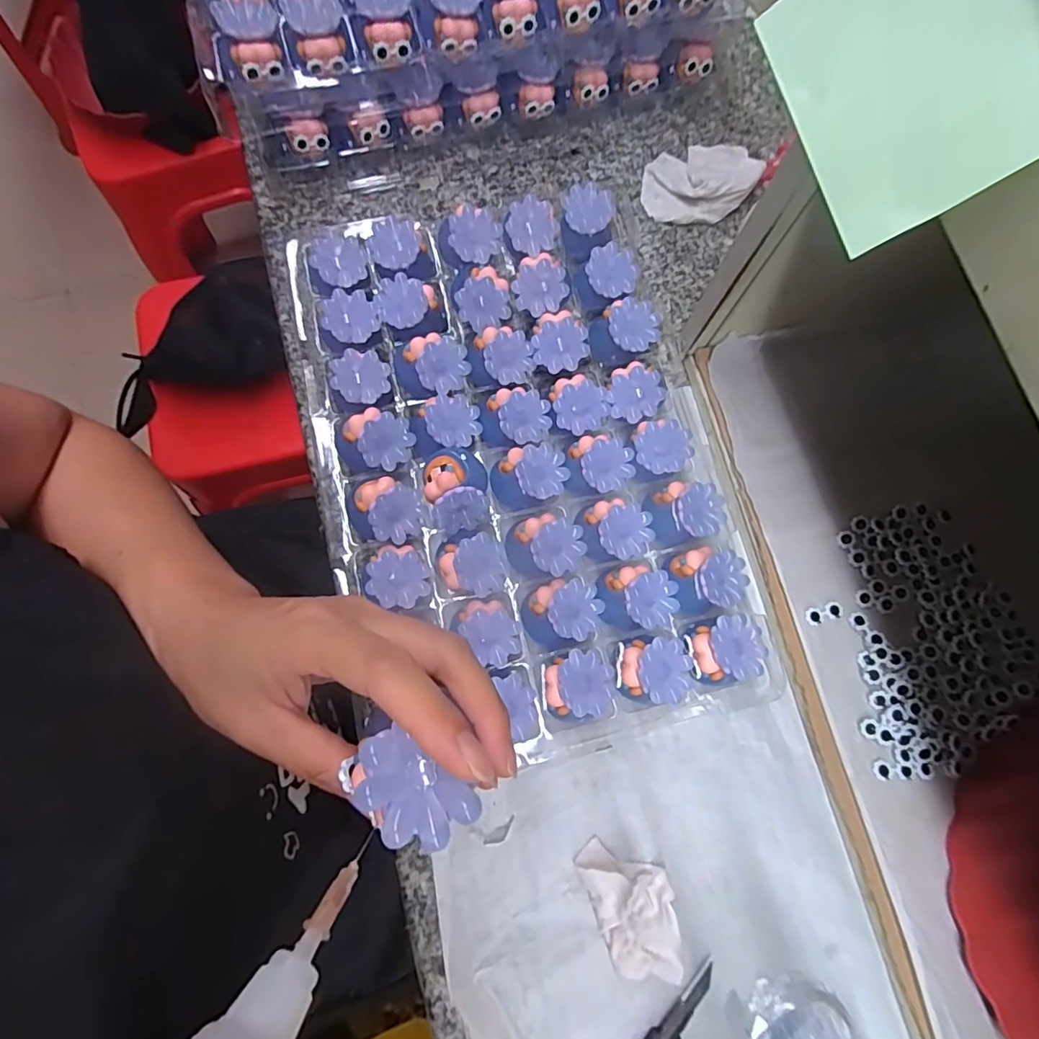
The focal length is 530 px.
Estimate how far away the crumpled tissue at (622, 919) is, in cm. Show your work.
Edge pixels: (594, 836), (649, 977)
Real span ≈ 8.9 cm
Apparent span = sqrt((649 - 594)^2 + (977 - 836)^2) = 151 px
Depth = focal length * real span / apparent span = 530 * 8.9 / 151 = 31.2 cm
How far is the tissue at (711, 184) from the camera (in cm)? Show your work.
Edge pixels: (642, 180), (762, 177)
Real span ≈ 10.0 cm
Apparent span = sqrt((762 - 642)^2 + (180 - 177)^2) = 120 px
Depth = focal length * real span / apparent span = 530 * 10.0 / 120 = 44.2 cm
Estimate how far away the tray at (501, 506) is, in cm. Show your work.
Edge pixels: (378, 217), (542, 763)
Real span ≈ 38.7 cm
Apparent span = sqrt((542 - 378)^2 + (763 - 217)^2) = 570 px
Depth = focal length * real span / apparent span = 530 * 38.7 / 570 = 36.0 cm
